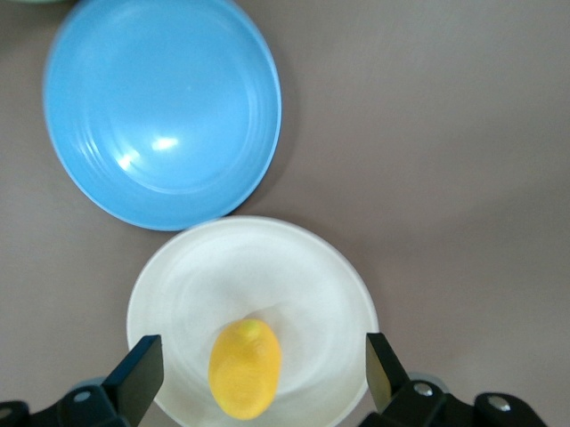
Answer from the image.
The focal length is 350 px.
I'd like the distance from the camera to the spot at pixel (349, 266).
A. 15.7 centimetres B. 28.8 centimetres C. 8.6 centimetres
B. 28.8 centimetres
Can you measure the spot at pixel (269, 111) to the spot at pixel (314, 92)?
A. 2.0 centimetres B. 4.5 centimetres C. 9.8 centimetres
B. 4.5 centimetres
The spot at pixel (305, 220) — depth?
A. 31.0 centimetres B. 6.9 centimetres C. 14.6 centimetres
A. 31.0 centimetres
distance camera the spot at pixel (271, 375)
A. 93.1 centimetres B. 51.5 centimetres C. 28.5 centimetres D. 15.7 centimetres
C. 28.5 centimetres
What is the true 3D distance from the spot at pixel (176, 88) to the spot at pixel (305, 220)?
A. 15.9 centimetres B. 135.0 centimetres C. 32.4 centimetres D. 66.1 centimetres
A. 15.9 centimetres
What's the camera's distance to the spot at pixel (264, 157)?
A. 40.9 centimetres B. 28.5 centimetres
B. 28.5 centimetres
